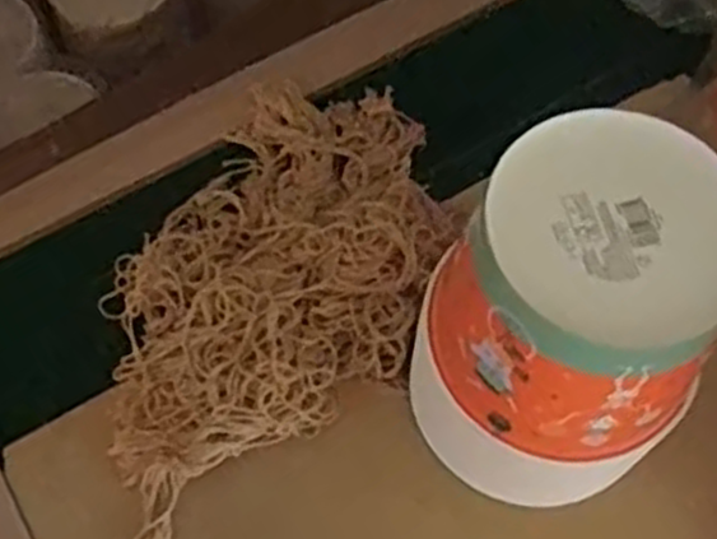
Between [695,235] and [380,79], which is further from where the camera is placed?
[380,79]

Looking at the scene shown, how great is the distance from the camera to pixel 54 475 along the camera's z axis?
63.6 cm

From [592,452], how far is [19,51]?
89.7 centimetres

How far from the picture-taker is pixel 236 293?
0.64 meters

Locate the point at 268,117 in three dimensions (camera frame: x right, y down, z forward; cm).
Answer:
(-7.0, -11.7, 75.2)

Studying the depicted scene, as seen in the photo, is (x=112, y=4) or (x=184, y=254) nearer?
(x=184, y=254)

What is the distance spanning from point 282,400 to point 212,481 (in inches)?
2.84

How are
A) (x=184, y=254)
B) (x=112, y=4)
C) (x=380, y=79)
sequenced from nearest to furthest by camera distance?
(x=184, y=254)
(x=380, y=79)
(x=112, y=4)

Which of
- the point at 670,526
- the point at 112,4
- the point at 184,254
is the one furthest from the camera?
the point at 112,4

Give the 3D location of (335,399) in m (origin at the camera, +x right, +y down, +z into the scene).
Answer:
(-0.015, 0.086, 0.647)

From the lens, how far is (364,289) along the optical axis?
64.9 cm

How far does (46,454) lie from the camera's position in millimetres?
642

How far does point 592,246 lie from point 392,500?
242 mm

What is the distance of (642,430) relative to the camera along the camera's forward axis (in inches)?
20.99

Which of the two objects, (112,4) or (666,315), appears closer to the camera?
(666,315)

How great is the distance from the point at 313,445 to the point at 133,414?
0.401ft

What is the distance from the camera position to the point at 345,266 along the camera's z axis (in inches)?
25.53

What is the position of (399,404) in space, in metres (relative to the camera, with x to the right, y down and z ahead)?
(0.027, 0.089, 0.649)

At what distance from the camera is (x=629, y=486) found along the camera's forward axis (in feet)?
2.03

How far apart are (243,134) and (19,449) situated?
28.0 cm

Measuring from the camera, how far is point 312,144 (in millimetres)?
732

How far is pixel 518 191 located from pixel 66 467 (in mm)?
357

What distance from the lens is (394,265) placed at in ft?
2.10
